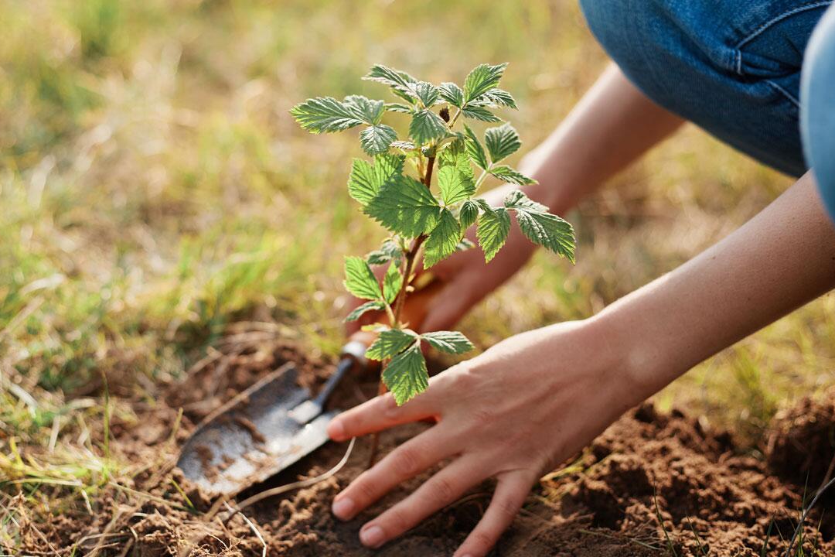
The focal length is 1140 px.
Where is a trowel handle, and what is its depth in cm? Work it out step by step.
Pixel: (368, 337)
Edges: (313, 399), (438, 281)
Span in the image = sqrt((438 - 313)**2 + (399 - 281)**2) = 172 px
Actual span ~ 13.0 cm
Depth = focal length * actual span / span in the image = 1140 * 13.0 / 172 = 86.2 cm
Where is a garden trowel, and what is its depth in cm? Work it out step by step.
Pixel: (273, 419)
Edges: (194, 480), (439, 285)
Span in the image = sqrt((439 - 194)**2 + (480 - 285)**2) = 313 px
Actual span ~ 22.7 cm
Depth = focal length * actual span / span in the image = 1140 * 22.7 / 313 = 82.7 cm
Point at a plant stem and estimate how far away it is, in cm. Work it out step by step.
Pixel: (402, 299)
Edges: (366, 468), (434, 155)
Span in the image = sqrt((434 - 366)**2 + (468 - 155)**2) = 320 px
Actual span ~ 19.8 cm
Depth = focal length * actual span / span in the image = 1140 * 19.8 / 320 = 70.5 cm
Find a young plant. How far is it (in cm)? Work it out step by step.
Pixel: (427, 206)
Edges: (412, 397), (435, 87)
Span in the image = sqrt((435 - 412)**2 + (397 - 87)**2) = 311 px
Actual span ~ 17.9 cm
Depth = focal length * actual span / span in the image = 1140 * 17.9 / 311 = 65.6 cm
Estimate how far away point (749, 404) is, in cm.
87.6
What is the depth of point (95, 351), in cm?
89.3
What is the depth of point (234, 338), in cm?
90.8
